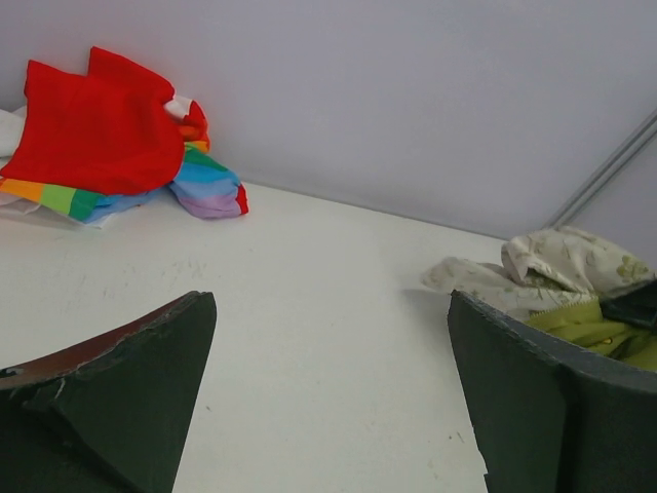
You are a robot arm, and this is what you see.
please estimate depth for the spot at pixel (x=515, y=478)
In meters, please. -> 0.093
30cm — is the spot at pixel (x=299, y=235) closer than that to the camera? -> Nope
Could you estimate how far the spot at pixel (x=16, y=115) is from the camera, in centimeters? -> 56.9
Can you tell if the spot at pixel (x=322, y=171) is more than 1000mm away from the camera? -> Nope
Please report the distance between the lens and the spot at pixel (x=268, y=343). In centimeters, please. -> 50.6
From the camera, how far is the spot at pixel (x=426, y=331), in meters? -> 0.638
